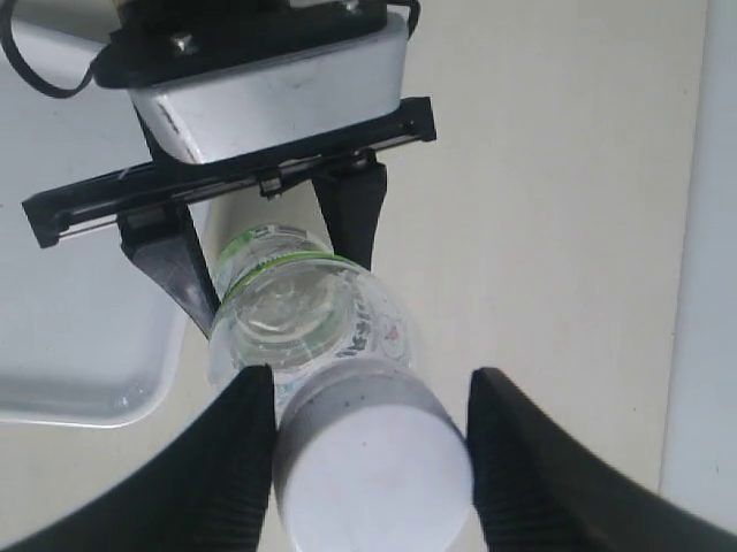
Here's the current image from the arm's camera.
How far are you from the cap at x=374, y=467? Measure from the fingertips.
2.2 cm

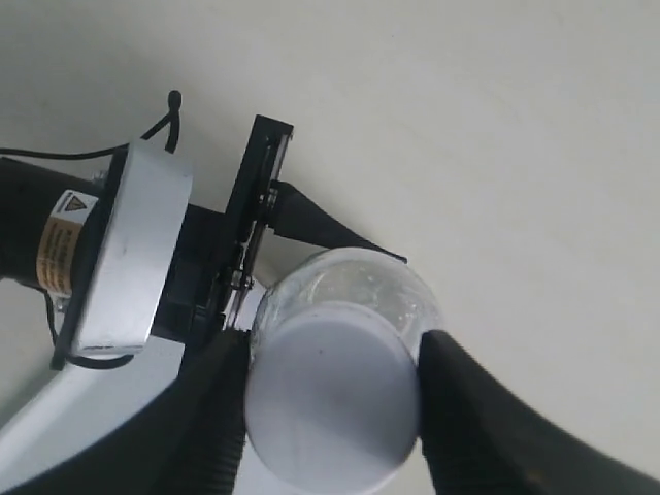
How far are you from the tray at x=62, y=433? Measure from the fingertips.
31.7 cm

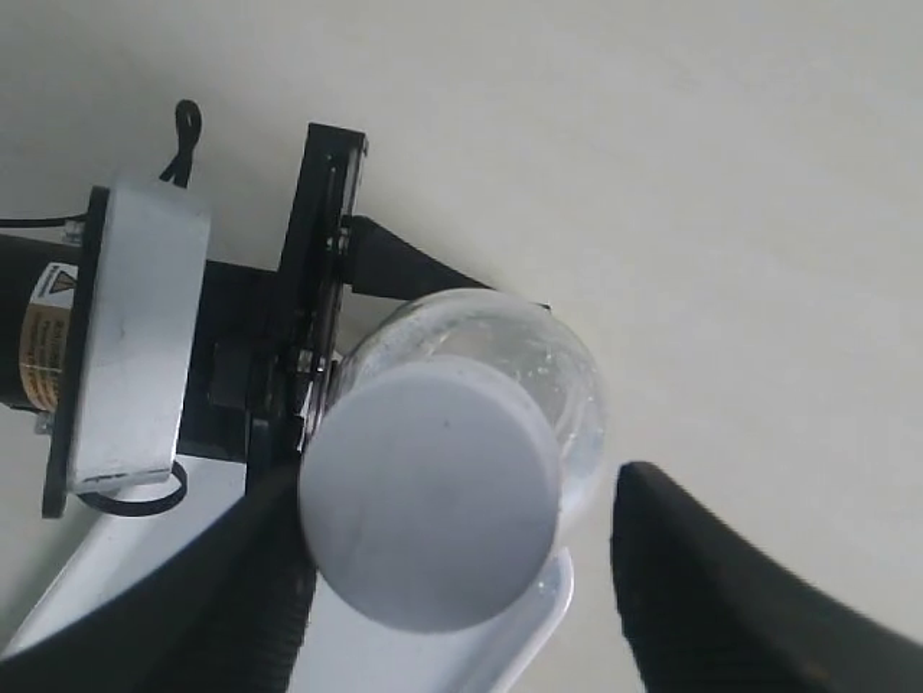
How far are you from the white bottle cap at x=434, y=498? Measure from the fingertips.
2.0 cm

